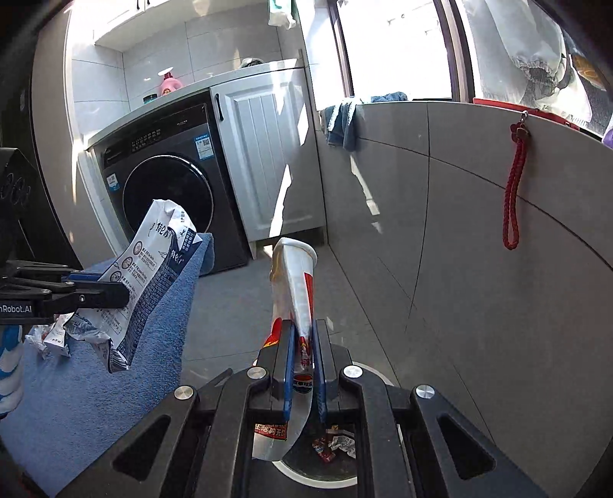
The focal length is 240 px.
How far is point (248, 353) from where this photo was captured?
777 mm

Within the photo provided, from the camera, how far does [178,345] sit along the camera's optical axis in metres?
0.277

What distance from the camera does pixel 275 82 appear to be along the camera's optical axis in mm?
748

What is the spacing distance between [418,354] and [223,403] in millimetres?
519

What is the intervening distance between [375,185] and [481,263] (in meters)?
0.333

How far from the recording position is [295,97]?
803 millimetres

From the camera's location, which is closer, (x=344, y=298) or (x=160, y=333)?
(x=160, y=333)

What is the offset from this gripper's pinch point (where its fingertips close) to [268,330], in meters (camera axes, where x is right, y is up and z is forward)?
(-0.127, -0.198, 0.723)

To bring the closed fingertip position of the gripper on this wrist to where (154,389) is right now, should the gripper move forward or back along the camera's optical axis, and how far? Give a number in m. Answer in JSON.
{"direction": "forward", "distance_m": 0.074}

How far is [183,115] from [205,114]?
0.099 m

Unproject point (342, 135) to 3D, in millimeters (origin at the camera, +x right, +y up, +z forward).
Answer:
(111, 360, 567)

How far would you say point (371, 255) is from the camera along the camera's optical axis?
26.10 inches

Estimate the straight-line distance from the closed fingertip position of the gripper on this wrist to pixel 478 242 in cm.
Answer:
25.2

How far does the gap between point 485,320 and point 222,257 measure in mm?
1108

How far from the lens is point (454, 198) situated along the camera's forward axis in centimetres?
26.0

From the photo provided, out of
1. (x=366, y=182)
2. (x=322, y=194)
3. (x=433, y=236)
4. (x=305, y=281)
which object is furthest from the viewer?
(x=322, y=194)

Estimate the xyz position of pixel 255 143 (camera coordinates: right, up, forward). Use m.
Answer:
(-0.199, 0.526, 0.896)

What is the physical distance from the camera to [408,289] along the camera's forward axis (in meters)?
0.469

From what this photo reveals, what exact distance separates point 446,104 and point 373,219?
0.384 m

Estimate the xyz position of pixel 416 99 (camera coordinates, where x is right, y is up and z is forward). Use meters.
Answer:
(0.285, 0.417, 0.426)

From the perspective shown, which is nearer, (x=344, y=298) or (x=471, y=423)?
(x=471, y=423)

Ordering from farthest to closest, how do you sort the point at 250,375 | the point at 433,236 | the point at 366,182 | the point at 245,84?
the point at 245,84
the point at 366,182
the point at 433,236
the point at 250,375

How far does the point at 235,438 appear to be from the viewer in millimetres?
49

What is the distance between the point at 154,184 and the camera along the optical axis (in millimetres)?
852

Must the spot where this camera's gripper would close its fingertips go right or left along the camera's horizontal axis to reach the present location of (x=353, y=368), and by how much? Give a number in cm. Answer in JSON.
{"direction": "right", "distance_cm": 1.8}

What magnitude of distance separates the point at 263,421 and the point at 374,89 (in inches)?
33.97

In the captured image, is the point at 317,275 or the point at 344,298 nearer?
the point at 344,298
